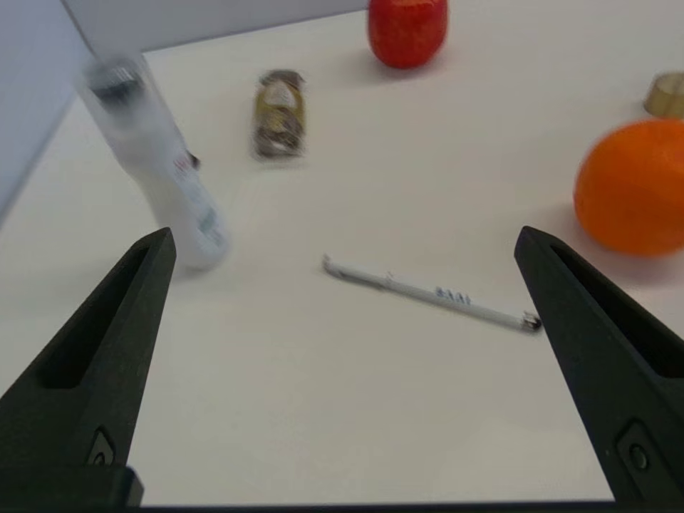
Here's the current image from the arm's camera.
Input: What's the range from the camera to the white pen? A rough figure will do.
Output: around 280 millimeters
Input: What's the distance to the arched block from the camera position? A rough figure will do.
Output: no arched block in view
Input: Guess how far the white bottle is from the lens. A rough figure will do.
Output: around 252 millimeters
